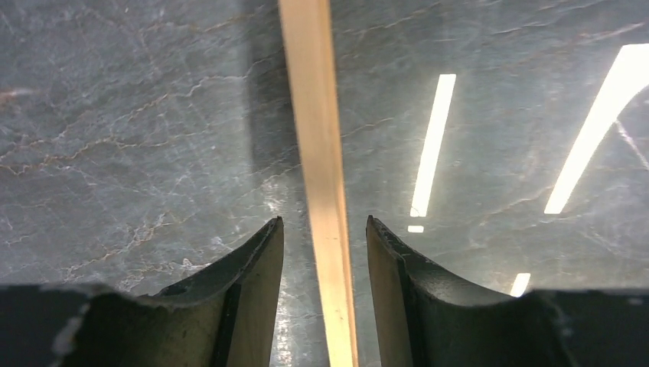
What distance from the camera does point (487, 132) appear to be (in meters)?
0.174

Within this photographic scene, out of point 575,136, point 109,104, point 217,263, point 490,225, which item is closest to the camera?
point 217,263

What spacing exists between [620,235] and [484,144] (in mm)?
123

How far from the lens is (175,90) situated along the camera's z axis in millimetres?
153

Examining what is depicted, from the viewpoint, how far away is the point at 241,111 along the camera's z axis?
160 mm

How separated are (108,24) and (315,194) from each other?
11.6 cm

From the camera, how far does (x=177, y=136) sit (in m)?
0.163

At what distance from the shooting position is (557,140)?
0.585ft

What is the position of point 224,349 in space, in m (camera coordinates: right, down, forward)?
(-0.020, 0.031, 0.063)

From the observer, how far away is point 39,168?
165mm

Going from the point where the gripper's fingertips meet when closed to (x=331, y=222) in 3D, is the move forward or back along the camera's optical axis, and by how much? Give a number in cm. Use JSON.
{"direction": "forward", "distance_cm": 2.1}

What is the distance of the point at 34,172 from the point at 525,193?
0.868ft

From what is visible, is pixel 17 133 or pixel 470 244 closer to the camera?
pixel 17 133

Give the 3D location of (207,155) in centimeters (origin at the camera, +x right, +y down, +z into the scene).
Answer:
(-6.3, -1.5, 16.9)

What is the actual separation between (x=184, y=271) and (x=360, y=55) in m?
0.158

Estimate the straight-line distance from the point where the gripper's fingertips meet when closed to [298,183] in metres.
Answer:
0.039

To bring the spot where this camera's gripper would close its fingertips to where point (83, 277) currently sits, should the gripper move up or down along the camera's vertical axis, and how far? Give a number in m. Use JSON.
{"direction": "down", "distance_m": 0.037}

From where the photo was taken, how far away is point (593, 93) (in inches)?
6.63

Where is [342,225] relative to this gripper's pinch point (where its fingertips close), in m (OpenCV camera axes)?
(0.009, 0.003, 0.030)

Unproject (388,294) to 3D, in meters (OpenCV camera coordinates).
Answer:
(0.017, 0.031, 0.094)

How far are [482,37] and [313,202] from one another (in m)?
0.111

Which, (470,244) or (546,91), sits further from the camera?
(470,244)

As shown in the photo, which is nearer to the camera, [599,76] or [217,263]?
[217,263]

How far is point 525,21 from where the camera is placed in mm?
151

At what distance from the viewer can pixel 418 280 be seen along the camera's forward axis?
81 millimetres

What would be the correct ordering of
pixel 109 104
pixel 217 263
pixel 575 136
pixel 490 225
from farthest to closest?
pixel 490 225 → pixel 575 136 → pixel 109 104 → pixel 217 263

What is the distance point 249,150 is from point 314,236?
56mm
